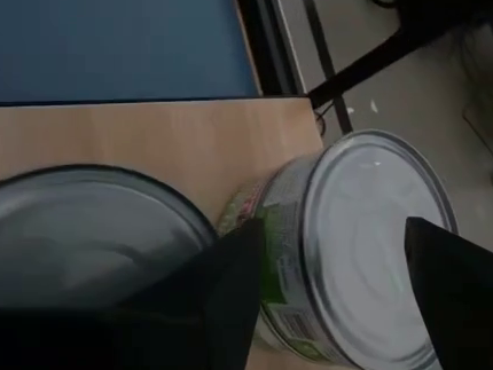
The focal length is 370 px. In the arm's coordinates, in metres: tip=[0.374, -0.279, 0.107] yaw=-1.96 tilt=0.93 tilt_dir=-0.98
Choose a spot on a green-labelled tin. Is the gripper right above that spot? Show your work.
Green-labelled tin: at (372, 237)
Where the gripper would land: (324, 237)
Gap right in the image: about 0.022 m
Gap up in the image: about 0.002 m
Image right, in the arm's axes = (cos(yaw), sin(yaw)) = (cos(-1.96), sin(-1.96)) = (-0.379, -0.925)
Image up, in the arm's axes = (-sin(yaw), cos(yaw)) = (0.925, -0.379)
Move = gap right * image right + gap up * image up = 0.022 * (-0.379, -0.925) + 0.002 * (0.925, -0.379) = (-0.006, -0.021) m
Target = tip + move = (0.374, -0.279) + (-0.006, -0.021) = (0.368, -0.300) m
Distance to move = sqrt((-0.006)^2 + (-0.021)^2) = 0.022 m
Lined up (within 0.02 m)? 0.022 >= 0.02, so no
